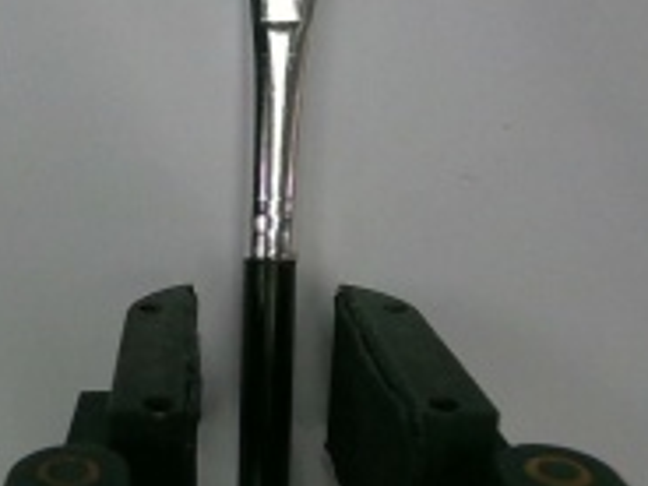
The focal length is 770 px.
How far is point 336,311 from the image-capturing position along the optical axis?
0.338 ft

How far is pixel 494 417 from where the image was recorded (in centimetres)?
7.3

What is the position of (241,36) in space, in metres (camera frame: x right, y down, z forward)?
(-0.013, -0.030, 0.115)

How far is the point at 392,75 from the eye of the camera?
0.118 m

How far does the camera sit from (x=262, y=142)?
11.3 cm

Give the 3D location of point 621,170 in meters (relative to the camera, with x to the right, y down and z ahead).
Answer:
(0.043, -0.010, 0.122)

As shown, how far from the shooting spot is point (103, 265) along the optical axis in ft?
0.361

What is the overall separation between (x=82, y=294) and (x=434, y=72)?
0.202 ft

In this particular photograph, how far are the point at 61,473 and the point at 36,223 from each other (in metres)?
0.054

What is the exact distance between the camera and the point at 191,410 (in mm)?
75

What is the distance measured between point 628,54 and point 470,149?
0.027 metres

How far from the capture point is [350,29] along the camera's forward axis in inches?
4.63

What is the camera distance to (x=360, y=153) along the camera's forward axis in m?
0.117

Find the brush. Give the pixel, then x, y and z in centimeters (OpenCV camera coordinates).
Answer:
[269, 198], at (-0.8, -0.6, 11.2)

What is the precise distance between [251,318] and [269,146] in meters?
0.028
